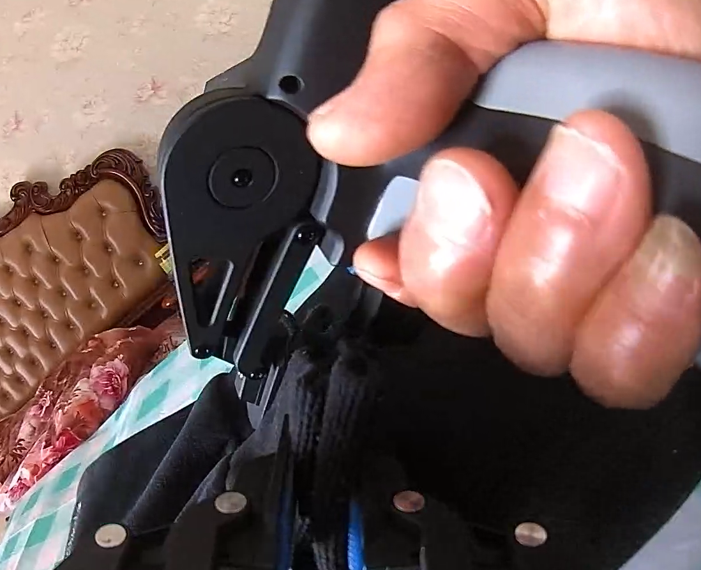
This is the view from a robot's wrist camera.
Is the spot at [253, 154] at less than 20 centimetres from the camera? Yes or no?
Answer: yes
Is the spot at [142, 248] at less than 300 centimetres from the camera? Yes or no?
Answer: yes
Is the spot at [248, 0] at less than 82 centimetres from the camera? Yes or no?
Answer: no
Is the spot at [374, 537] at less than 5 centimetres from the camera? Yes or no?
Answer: no
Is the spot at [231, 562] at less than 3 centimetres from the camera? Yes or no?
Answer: no
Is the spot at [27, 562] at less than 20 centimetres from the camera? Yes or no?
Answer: no
